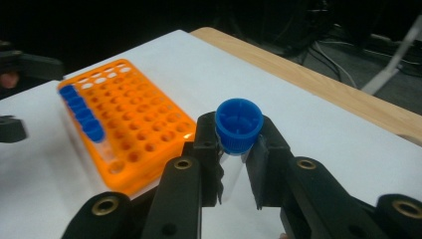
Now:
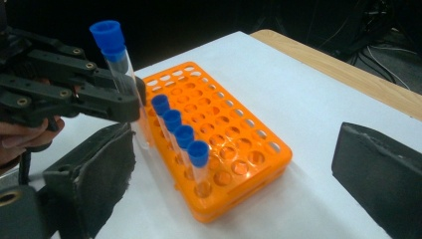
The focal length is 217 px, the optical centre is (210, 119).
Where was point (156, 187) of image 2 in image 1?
[84, 174]
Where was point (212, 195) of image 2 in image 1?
[123, 171]
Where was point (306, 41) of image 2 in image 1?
[259, 38]
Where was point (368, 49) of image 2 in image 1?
[316, 43]
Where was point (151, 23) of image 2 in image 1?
[103, 26]
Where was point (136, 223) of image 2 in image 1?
[62, 208]
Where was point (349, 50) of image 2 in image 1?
[299, 45]
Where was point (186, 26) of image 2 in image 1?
[141, 28]
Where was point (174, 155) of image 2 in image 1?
hidden
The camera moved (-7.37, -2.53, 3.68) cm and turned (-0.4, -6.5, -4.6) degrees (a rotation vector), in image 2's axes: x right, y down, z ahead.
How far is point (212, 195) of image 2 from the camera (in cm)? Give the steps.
Match in image 1: (123, 171)
Lens distortion: small
Corrected for the turn = (123, 171) rotated by (0.4, 6.5, 4.6) degrees = (147, 162)
Parallax in x = 147 - 212 = -65 px
Pixels from centre = 147 - 210 = -63 px
Depth = (focal length * move right - pixels from centre * move ahead) / parallax = (217 * (-7.37) - (-63) * 3.68) / (-65) = (-1599.29 - (-231.84)) / (-65) = -1367.45 / (-65) = 21.0 cm
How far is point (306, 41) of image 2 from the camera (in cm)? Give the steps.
Match in image 1: (259, 38)
Lens distortion: small
Corrected for the turn = (259, 38) rotated by (0.4, 6.5, 4.6) degrees = (293, 39)
Parallax in x = 293 - 306 = -13 px
Pixels from centre = 293 - 210 = 83 px
Depth = (focal length * move right - pixels from centre * move ahead) / parallax = (217 * (-7.37) - 83 * 3.68) / (-13) = (-1599.29 - 305.44) / (-13) = -1904.73 / (-13) = 146.5 cm
